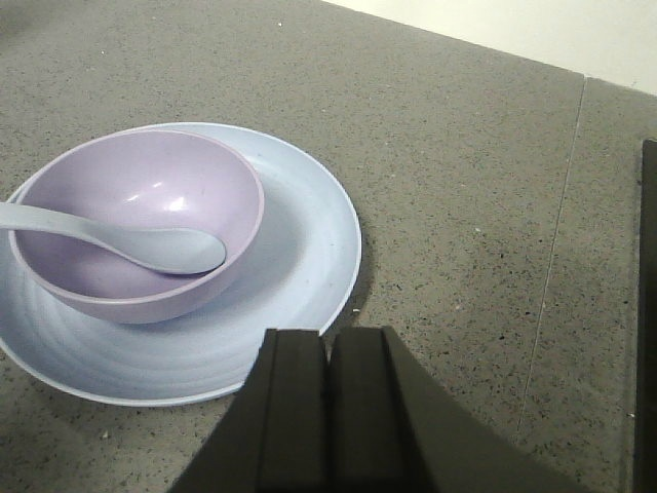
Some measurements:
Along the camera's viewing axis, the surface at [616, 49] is 0.53 m out.
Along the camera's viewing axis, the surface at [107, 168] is 0.32 m out.
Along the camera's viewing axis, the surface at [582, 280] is 0.35 m out.
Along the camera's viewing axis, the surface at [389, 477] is 0.07 m out.
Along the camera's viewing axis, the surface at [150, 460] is 0.25 m out.
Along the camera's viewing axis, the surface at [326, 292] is 0.31 m out.
